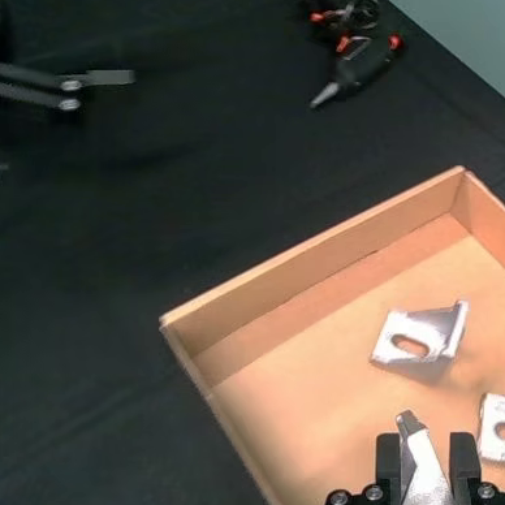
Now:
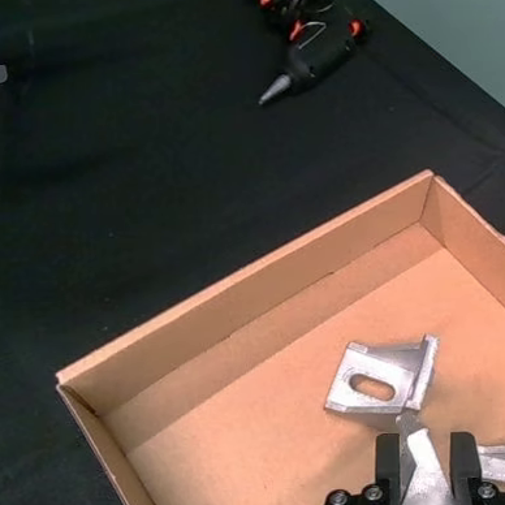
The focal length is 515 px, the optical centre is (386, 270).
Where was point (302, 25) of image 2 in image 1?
[349, 39]
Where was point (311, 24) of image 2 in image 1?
[357, 38]
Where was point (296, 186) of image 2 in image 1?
[343, 178]
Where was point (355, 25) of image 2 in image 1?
[394, 40]
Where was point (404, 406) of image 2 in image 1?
[440, 354]
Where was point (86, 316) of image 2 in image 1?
[172, 280]
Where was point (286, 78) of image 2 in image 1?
[335, 85]
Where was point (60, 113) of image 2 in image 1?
[143, 111]
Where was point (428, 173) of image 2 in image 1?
[460, 169]
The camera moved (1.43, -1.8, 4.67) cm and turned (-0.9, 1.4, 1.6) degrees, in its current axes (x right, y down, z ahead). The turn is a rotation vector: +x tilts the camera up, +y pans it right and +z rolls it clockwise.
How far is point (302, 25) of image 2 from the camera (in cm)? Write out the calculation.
Match in image 1: (349, 39)
Lens distortion: small
With the camera's turn undone = (349, 39) rotated by (0.9, -1.4, -1.6) degrees = (329, 30)
Disparity in x = 329 - 302 = 27 px
Pixels from centre = 329 - 386 = -57 px
Depth = (focal length * move right - pixels from centre * move ahead) / disparity = (515 * 1.43 - (-57) * 4.67) / 27 = (736.45 - (-266.19)) / 27 = 1002.64 / 27 = 37.1 cm
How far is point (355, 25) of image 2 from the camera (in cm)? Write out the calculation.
Match in image 1: (394, 40)
Lens distortion: small
With the camera's turn undone = (394, 40) rotated by (0.9, -1.4, -1.6) degrees = (375, 30)
Disparity in x = 375 - 355 = 20 px
Pixels from centre = 375 - 386 = -11 px
Depth = (focal length * move right - pixels from centre * move ahead) / disparity = (515 * 1.43 - (-11) * 4.67) / 20 = (736.45 - (-51.37)) / 20 = 787.82 / 20 = 39.4 cm
